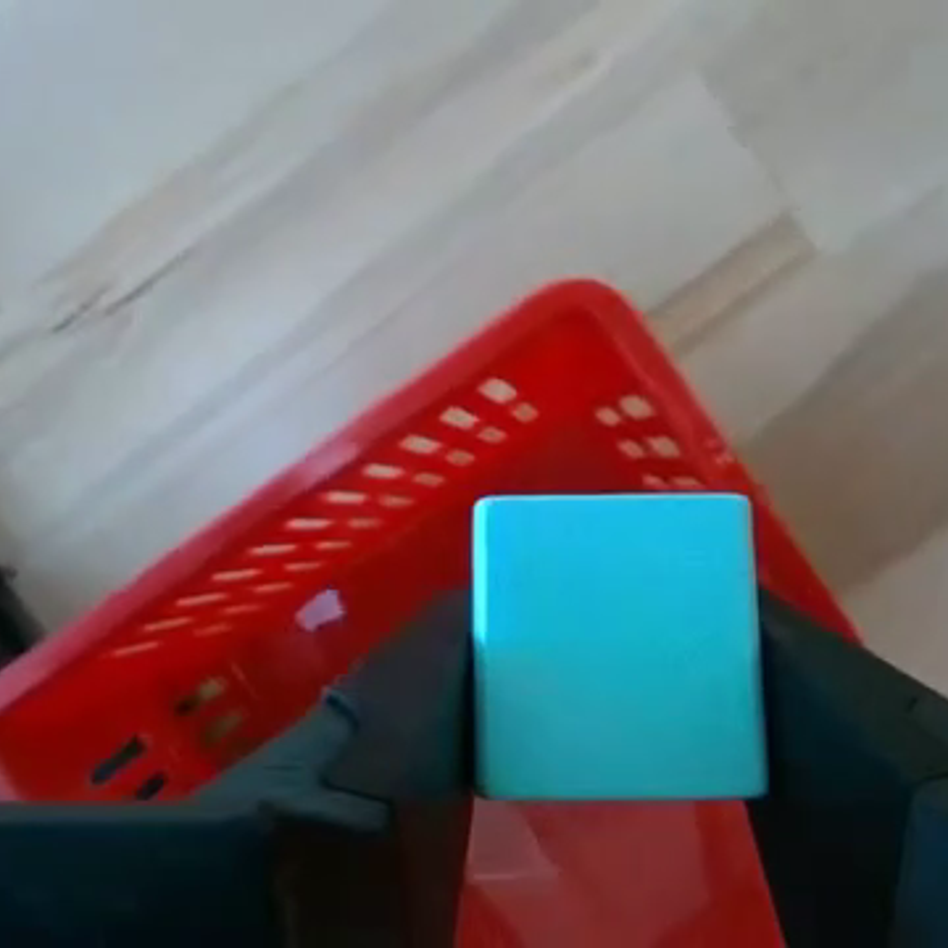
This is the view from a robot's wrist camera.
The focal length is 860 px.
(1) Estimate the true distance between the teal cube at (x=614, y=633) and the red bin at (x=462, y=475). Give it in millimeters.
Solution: 85
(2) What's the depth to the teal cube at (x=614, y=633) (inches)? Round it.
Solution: 3
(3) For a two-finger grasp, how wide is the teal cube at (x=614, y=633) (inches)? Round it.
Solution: 1
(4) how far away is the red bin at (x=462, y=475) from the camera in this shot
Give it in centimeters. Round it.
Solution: 17
